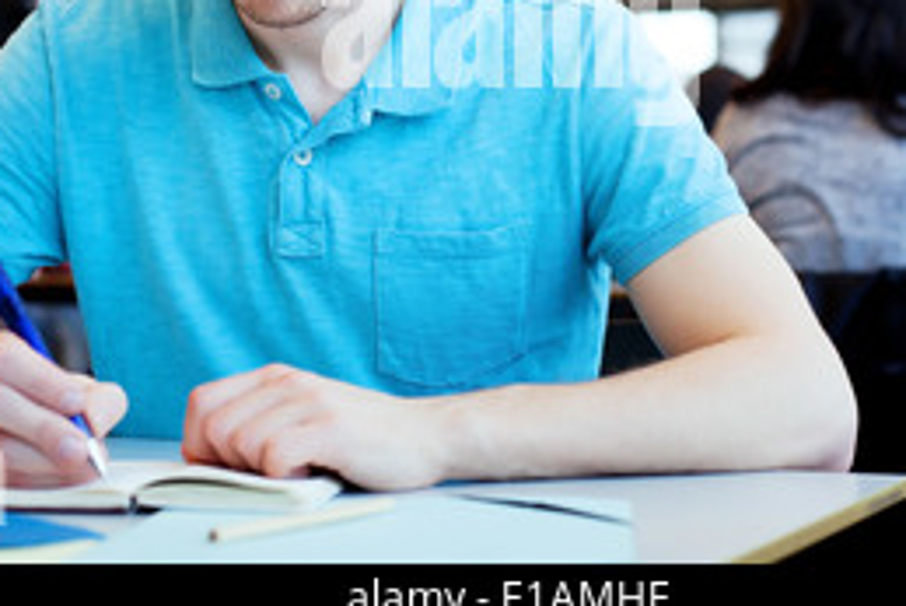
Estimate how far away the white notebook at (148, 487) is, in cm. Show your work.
Edges: (0, 491), (342, 491)
True span ≈ 20.7 cm
Span in pixels = 342 − 0 = 342 px
Focal length ≈ 1930 px
Depth = focal length × true span ÷ span in pixels = 1930 × 20.7 ÷ 342 = 116.8 cm
